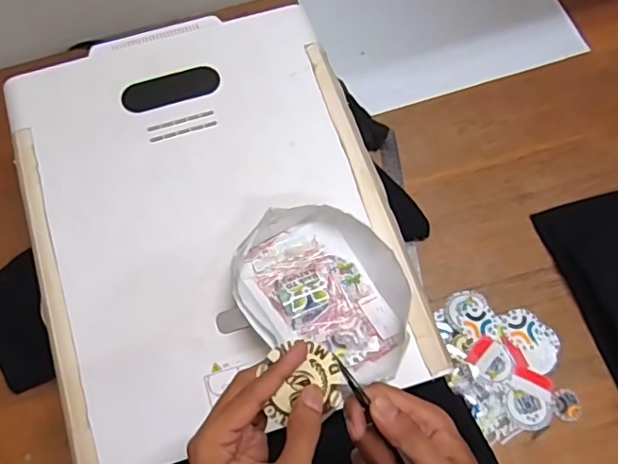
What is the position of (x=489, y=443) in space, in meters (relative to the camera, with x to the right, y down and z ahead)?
(0.228, 0.271, 0.698)

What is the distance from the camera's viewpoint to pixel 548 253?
31.54 inches

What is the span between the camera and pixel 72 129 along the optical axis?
644 millimetres

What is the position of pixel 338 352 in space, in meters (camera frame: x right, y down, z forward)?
(0.030, 0.125, 0.561)

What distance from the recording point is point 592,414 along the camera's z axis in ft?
2.379

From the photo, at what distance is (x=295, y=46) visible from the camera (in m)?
0.701

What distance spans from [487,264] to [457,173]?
0.480ft

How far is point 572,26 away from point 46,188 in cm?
85.4

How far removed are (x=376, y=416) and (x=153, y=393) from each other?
284mm

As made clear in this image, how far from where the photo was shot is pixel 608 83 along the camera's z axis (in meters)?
0.926

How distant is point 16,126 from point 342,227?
16.61 inches

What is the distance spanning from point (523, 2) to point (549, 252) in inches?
17.03

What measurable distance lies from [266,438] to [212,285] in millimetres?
232

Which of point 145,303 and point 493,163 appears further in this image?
point 493,163

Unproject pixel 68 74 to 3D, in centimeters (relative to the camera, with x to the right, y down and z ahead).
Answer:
(-30.4, -19.9, 67.3)

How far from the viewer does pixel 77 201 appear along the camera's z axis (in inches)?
23.98

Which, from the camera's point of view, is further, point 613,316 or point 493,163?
point 493,163

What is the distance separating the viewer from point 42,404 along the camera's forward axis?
2.251 ft

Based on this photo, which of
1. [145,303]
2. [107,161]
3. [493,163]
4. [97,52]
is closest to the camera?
[145,303]

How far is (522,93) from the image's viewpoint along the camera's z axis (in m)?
0.920

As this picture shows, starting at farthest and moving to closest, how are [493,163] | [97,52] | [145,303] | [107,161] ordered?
1. [493,163]
2. [97,52]
3. [107,161]
4. [145,303]

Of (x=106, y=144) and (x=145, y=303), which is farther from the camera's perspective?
(x=106, y=144)

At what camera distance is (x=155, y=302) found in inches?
22.64
